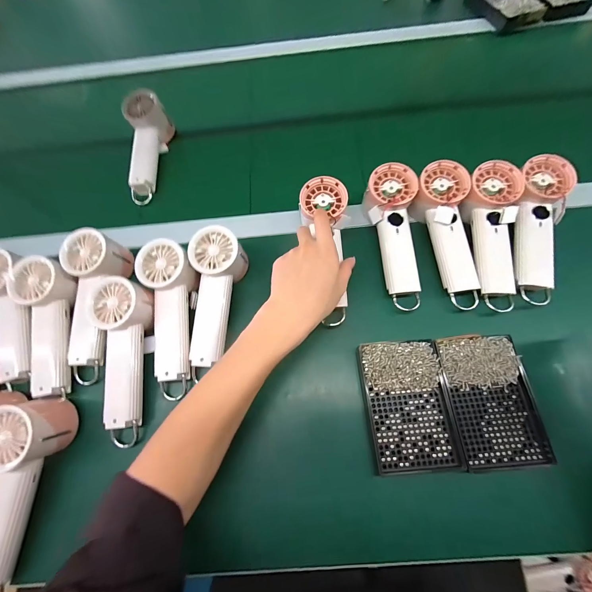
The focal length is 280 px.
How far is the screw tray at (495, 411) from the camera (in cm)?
30.9
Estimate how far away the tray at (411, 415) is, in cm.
31.2
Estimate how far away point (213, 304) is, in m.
0.34
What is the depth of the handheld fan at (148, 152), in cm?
48.9
